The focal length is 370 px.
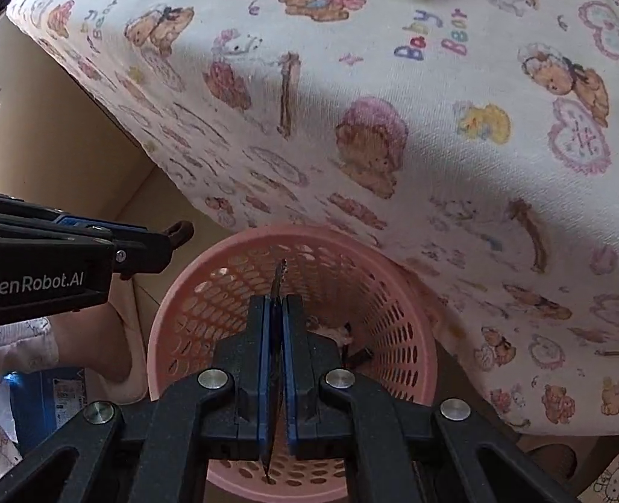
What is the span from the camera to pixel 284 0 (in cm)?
12.3

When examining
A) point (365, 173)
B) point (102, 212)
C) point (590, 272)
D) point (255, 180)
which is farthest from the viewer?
point (102, 212)

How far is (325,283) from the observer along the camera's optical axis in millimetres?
420

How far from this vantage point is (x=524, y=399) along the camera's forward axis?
232 mm

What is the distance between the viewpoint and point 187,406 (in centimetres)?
6.8

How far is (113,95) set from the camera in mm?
241

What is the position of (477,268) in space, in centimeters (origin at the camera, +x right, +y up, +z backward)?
(7.6, -0.9, -15.6)

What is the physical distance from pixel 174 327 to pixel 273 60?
0.277 meters

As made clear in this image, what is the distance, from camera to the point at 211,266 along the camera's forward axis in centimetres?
33.0

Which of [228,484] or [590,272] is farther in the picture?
[228,484]

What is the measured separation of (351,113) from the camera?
10.6cm

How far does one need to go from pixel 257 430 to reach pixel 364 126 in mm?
87

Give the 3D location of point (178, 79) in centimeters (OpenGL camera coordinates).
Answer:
(-5.7, 7.4, -14.2)

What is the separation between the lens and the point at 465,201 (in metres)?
0.104

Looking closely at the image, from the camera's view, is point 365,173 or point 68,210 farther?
point 68,210

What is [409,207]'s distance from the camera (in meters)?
0.134

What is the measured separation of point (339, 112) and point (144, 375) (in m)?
0.526

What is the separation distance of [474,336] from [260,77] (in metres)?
0.265

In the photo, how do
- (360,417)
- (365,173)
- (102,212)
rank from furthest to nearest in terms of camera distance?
(102,212), (365,173), (360,417)

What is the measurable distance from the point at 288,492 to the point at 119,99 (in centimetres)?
34.5

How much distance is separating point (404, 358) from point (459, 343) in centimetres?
5.9

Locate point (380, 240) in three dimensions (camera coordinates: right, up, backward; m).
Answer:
(0.041, 0.006, -0.215)

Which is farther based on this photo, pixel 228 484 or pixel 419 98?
pixel 228 484
